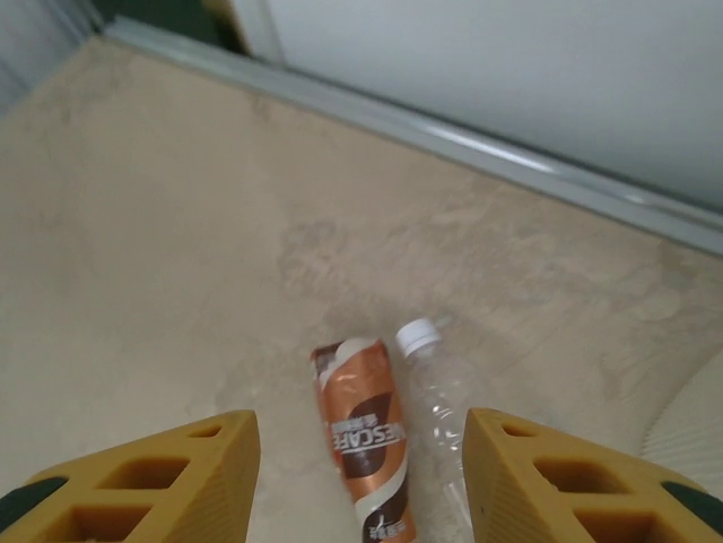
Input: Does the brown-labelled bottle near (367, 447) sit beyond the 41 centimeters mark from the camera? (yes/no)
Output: No
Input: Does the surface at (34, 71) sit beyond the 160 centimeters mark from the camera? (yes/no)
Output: No
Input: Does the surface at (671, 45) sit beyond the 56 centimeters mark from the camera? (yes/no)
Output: No
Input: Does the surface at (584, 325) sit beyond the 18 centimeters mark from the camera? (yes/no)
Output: Yes
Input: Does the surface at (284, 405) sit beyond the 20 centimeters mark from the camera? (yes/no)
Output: Yes
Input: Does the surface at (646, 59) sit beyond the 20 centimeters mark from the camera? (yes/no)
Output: Yes
